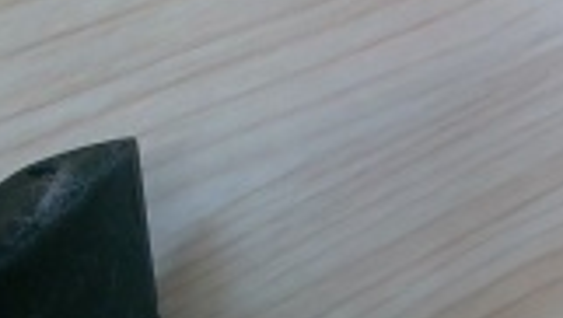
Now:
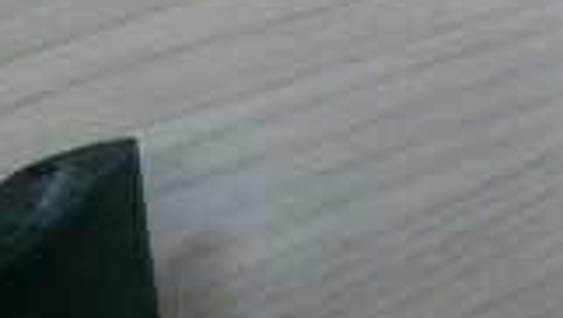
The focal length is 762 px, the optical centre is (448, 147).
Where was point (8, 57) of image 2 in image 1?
out of view
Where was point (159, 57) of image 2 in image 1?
out of view
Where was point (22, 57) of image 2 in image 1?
out of view
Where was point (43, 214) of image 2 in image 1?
on the gripper
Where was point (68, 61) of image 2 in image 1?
out of view
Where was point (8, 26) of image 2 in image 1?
out of view
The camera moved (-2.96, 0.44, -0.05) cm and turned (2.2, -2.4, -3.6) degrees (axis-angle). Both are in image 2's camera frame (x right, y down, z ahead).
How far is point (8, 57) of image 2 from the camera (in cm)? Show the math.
Match in image 1: out of view, so can't triangulate
Depth ~ 11.3 cm
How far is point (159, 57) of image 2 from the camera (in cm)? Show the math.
Match in image 1: out of view, so can't triangulate
Depth ~ 11.3 cm
